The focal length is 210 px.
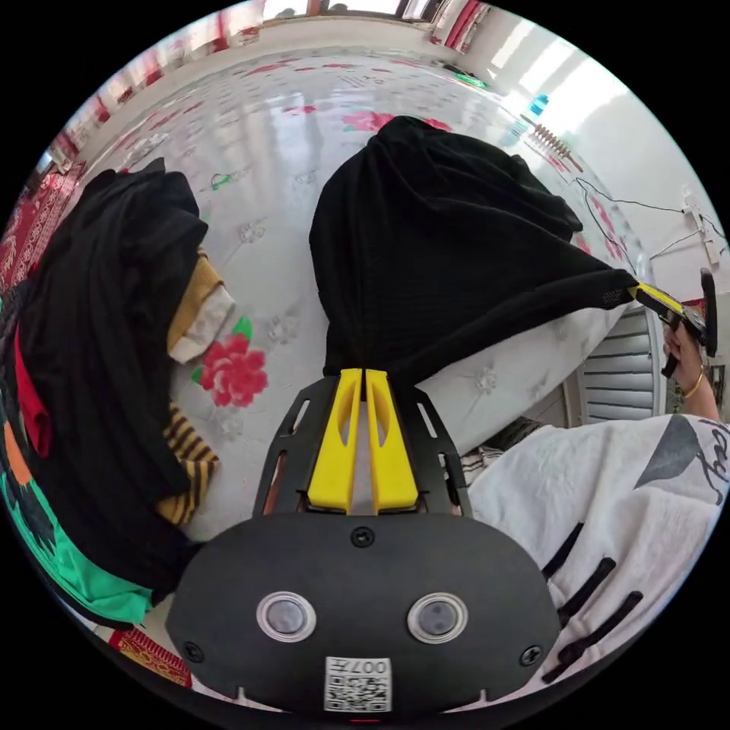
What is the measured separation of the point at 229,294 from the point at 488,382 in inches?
13.81

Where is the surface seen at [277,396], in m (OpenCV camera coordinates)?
(-0.102, 0.029, 0.224)

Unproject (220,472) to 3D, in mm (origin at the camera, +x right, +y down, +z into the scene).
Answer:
(-182, 125, 206)

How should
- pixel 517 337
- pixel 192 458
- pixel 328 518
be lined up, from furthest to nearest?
pixel 517 337, pixel 192 458, pixel 328 518

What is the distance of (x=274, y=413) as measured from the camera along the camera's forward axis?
0.222 m

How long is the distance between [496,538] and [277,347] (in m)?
0.243

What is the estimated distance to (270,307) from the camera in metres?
0.228

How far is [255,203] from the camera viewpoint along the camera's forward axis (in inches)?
9.04

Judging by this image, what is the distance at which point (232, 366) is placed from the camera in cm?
21.8

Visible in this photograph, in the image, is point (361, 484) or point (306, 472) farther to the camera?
point (361, 484)

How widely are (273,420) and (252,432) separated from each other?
0.030 meters

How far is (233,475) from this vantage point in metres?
0.209

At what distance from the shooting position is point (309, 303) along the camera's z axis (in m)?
0.234

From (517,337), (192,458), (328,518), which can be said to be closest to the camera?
(328,518)

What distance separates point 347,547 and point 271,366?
0.215 m

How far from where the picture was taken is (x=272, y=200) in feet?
0.766

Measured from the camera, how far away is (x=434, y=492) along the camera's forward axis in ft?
0.204

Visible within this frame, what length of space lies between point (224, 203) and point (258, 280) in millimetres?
174

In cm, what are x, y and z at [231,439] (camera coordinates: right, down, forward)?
(-16.1, 8.1, 21.2)

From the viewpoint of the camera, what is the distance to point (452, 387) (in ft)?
0.826

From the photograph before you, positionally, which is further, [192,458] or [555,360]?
[555,360]

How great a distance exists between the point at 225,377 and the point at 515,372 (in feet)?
1.267

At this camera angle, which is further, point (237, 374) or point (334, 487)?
point (237, 374)
